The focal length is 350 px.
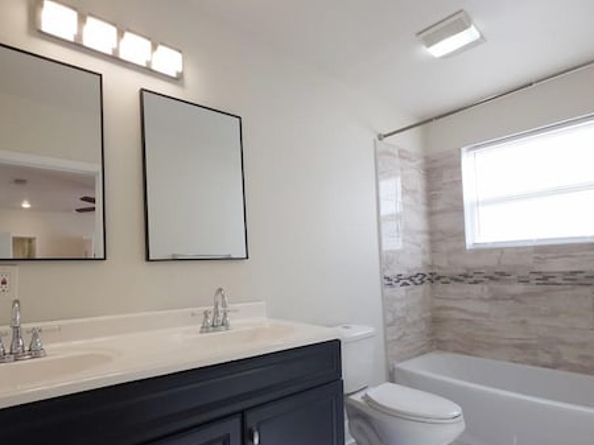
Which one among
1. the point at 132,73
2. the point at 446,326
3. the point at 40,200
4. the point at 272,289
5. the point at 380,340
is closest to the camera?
the point at 40,200

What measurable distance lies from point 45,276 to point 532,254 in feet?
9.78

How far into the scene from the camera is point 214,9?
5.78ft

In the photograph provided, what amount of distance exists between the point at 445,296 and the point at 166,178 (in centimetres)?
249

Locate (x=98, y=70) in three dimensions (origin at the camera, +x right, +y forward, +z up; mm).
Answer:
(-813, 1369, 611)

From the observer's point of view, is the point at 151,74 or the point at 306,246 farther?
the point at 306,246

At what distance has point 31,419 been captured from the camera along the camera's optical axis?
2.08 feet

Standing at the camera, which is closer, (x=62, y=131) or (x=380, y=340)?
(x=62, y=131)

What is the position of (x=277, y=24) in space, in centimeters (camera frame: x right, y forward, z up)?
(-12, 191, 102)

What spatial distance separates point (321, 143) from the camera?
2.27 m

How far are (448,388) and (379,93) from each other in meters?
2.07

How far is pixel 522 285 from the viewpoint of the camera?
269 cm

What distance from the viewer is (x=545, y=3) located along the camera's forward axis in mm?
1985

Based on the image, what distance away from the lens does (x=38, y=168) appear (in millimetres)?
1173

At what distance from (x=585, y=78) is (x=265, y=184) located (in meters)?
2.24

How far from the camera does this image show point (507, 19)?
81.6 inches

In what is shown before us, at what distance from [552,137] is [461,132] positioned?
58cm

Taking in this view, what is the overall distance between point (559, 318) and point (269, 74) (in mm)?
2466

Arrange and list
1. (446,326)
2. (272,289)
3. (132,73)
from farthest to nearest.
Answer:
1. (446,326)
2. (272,289)
3. (132,73)

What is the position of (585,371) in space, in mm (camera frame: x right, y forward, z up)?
(1817, 2404, -973)

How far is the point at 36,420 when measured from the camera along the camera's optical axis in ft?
2.10

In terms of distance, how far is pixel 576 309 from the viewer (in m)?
2.48

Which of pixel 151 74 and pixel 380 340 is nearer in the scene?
pixel 151 74
